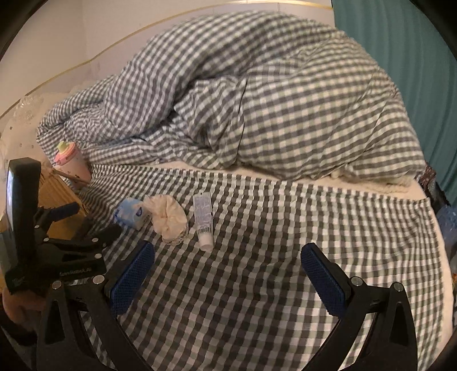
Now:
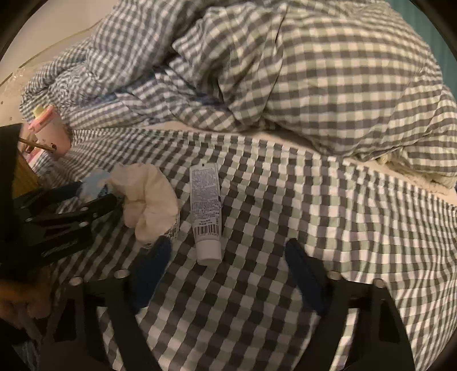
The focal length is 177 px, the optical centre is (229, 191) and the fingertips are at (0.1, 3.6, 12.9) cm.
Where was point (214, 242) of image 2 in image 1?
[208, 236]
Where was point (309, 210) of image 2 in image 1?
[266, 216]
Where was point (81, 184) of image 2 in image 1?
[117, 208]
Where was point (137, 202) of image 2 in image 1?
[162, 218]
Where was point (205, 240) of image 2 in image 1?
[203, 236]
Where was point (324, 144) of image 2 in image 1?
[279, 173]
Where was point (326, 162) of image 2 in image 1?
[278, 186]
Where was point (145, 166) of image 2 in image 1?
[164, 196]
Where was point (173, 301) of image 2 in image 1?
[186, 272]
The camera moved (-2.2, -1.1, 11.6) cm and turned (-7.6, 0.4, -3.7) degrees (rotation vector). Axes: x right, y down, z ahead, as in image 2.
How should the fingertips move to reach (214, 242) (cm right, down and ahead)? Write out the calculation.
In image 1: (208, 236)
Lens distortion: small
Without the rotation = (208, 236) rotated by (7.6, -0.4, 3.7) degrees = (205, 210)
Parallax in y = 210 - 242 = -32 px
Pixels from centre = 210 - 191 = 19 px
Depth = (focal length * move down - pixels from centre * move ahead) / parallax = (177 * (-1.1) - 19 * 11.6) / (-32) = (-194.7 - 220.4) / (-32) = -415.1 / (-32) = 13.0 cm
Right of the camera = (x - centre x) * depth / focal length = (214 - 229) * 13.0 / 177 = -1.1 cm
Down from the camera = (y - centre y) * depth / focal length = (242 - 191) * 13.0 / 177 = 3.7 cm
Offset = (right, down, depth) - fingertips = (-1.1, 3.7, 13.0) - (0.1, 3.6, 12.9) = (-1.2, 0.1, 0.1) cm
If I closed now, would that point be between the fingertips? yes
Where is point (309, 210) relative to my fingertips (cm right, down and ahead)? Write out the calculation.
In image 1: (266, 216)
Lens distortion: too large to triangulate
Depth by eye ≈ 15.2 cm
Right of the camera ≈ 7.5 cm
Down from the camera ≈ 1.7 cm
Offset = (right, down, depth) - fingertips = (7.5, 1.7, 15.2) - (0.1, 3.6, 12.9) = (7.4, -1.9, 2.3) cm
If I closed now, would that point be between the fingertips? no
